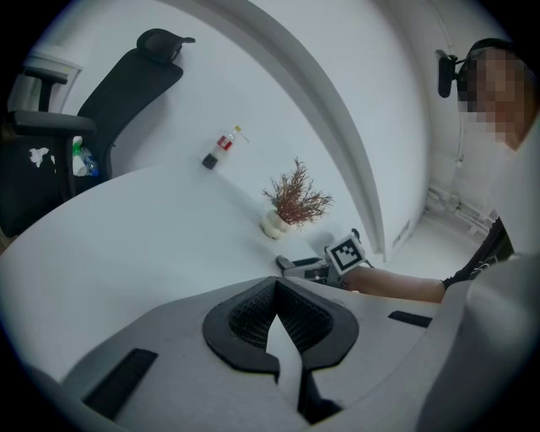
| larger camera distance the spot at pixel [204, 275] or the spot at pixel [261, 112] | the spot at pixel [261, 112] |
| larger camera distance the spot at pixel [226, 282] or the spot at pixel [306, 105] | the spot at pixel [306, 105] |
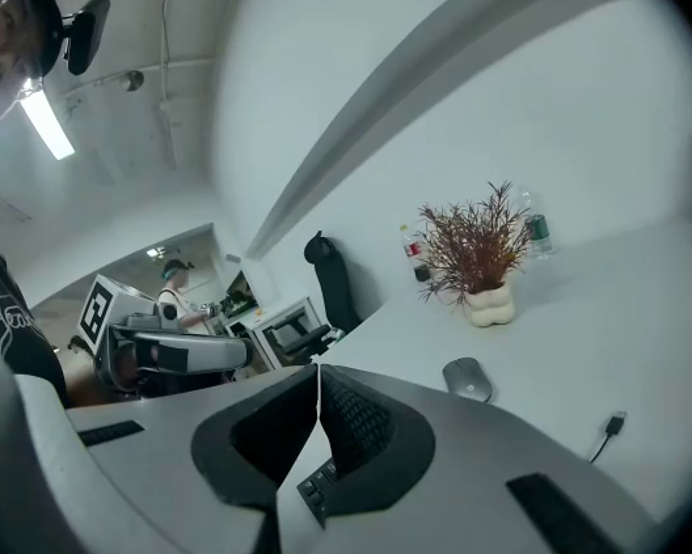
| larger camera distance the spot at pixel [333, 214] or the spot at pixel [194, 161] | the spot at pixel [194, 161] |
| larger camera distance the spot at pixel [161, 131] or the spot at pixel [477, 210] | the spot at pixel [161, 131] |
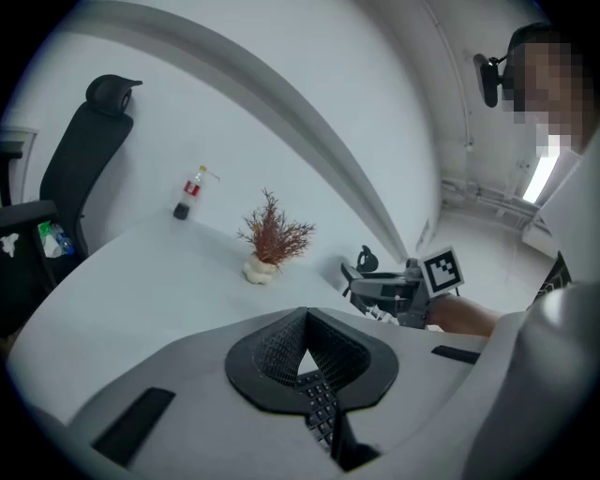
| larger camera distance the spot at pixel [251, 313] or the spot at pixel [424, 215] | the spot at pixel [424, 215] |
| larger camera distance the spot at pixel [416, 282] or the spot at pixel [186, 149] | the spot at pixel [186, 149] |
